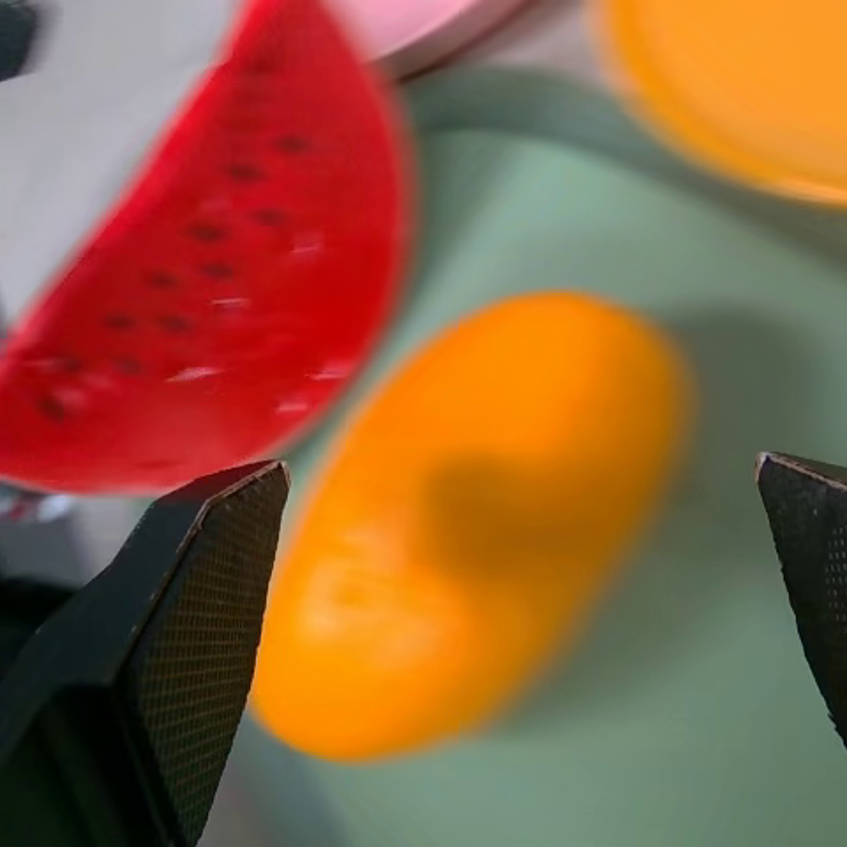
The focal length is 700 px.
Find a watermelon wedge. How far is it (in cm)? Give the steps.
Position in the image: (209, 322)
Edge pixels: (111, 216), (342, 385)
Size in the image = √((342 − 111)² + (385 − 216)²) = 286 px
Real size ≈ 7.4 cm
Distance = focal length × real size / size in the image = 700 × 7.4 / 286 = 18.1 cm
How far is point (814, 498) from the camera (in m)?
0.085
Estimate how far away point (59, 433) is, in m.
0.173
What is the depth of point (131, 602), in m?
0.062
